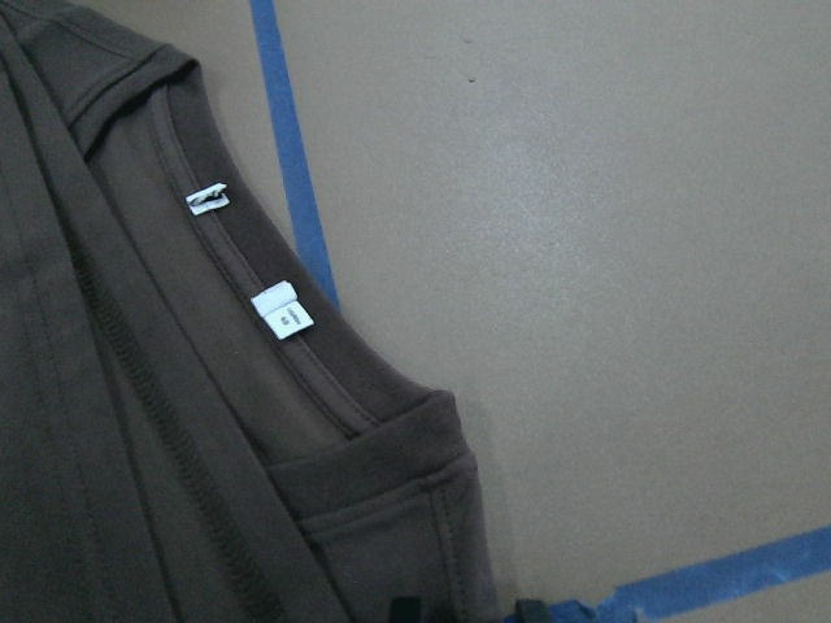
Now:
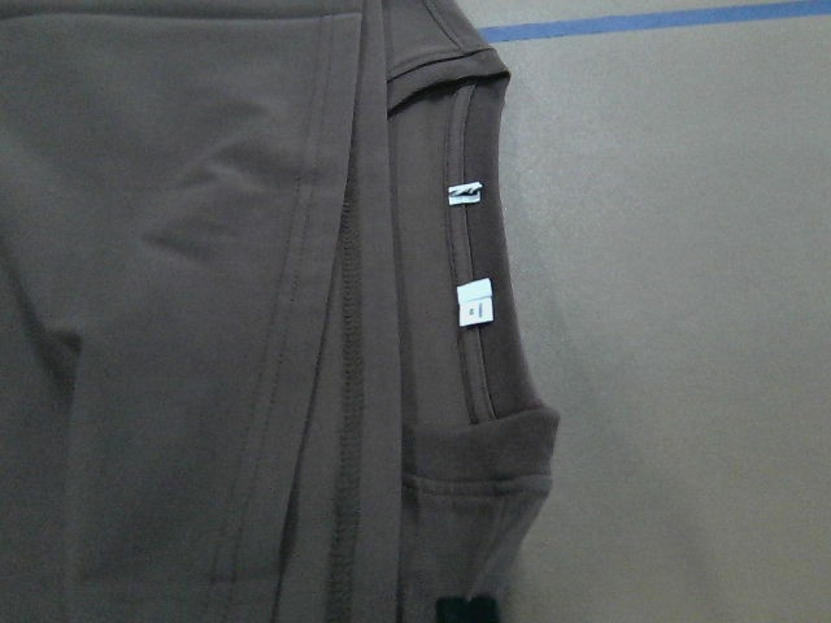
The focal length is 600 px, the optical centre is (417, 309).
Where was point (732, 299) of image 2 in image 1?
out of view
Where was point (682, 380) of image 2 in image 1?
out of view
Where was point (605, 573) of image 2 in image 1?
out of view
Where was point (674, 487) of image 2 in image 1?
out of view
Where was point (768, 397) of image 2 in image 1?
out of view
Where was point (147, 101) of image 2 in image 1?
out of view
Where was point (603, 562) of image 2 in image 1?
out of view
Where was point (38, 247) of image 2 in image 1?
out of view
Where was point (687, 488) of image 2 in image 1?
out of view
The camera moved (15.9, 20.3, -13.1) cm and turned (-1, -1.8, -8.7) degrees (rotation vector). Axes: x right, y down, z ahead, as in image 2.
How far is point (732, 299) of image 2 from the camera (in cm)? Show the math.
In image 1: out of view, so can't triangulate
Estimated depth: about 23.0 cm
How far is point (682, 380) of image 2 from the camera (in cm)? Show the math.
In image 1: out of view, so can't triangulate
Estimated depth: about 21.7 cm
